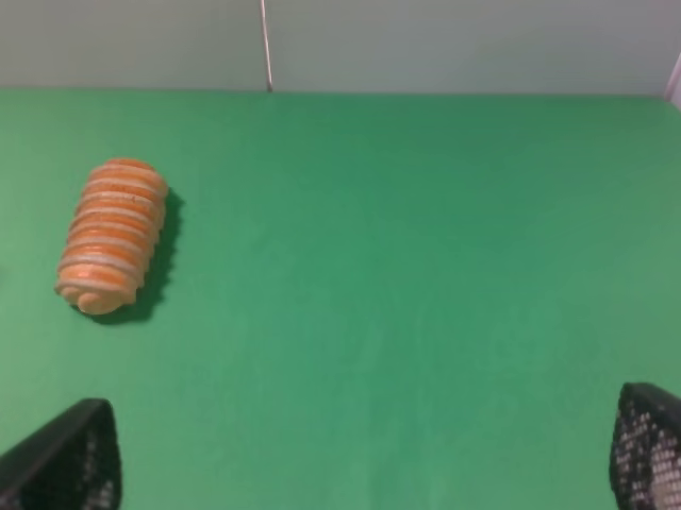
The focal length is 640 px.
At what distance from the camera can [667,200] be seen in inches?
21.88

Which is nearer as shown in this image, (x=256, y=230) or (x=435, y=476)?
(x=435, y=476)

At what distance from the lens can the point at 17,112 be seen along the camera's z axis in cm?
65.1

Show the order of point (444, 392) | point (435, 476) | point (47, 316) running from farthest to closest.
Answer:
point (47, 316)
point (444, 392)
point (435, 476)

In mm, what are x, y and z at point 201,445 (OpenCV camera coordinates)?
(-83, 113, 391)

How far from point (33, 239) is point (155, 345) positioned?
0.16 meters

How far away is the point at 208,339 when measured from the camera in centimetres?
44.9

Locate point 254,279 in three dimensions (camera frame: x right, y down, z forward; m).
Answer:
(-0.064, 0.015, 0.489)

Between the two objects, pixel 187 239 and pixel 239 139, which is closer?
pixel 187 239

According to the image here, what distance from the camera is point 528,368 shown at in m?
0.43

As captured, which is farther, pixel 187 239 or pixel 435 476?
pixel 187 239

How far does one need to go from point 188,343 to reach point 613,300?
308 mm

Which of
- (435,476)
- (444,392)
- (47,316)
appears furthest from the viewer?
(47,316)

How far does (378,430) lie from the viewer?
398mm

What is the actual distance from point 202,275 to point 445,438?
21.8 centimetres

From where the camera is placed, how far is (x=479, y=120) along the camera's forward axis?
0.64 meters

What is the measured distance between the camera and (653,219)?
21.21 inches

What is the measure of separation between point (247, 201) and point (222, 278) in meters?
0.09

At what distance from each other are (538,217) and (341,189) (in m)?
0.17

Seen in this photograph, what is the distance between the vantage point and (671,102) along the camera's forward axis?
673 millimetres

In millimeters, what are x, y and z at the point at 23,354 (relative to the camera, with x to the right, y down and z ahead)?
(-214, 64, 440)

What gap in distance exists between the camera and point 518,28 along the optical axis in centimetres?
62.6

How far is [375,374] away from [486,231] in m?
0.17
